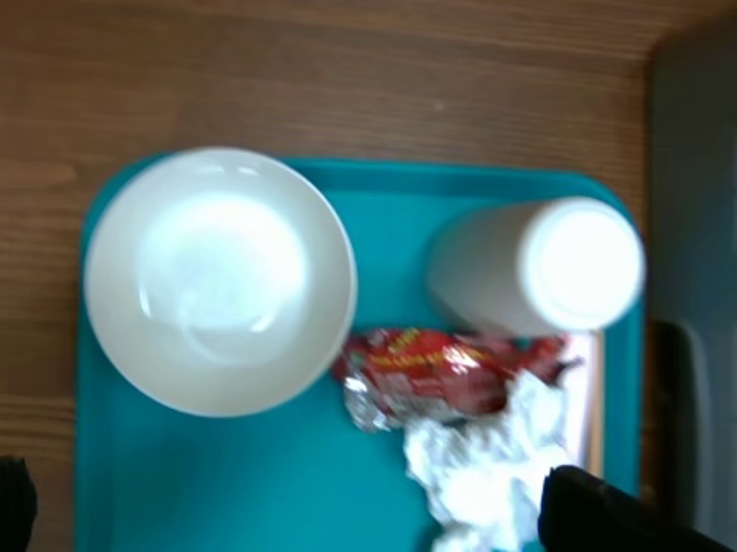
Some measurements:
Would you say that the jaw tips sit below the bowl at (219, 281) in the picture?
Yes.
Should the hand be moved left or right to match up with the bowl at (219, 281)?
Left, no doubt.
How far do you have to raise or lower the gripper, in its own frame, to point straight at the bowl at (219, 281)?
It's 4.0 cm down in the gripper's frame.
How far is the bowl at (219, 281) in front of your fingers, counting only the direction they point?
17.6 cm.
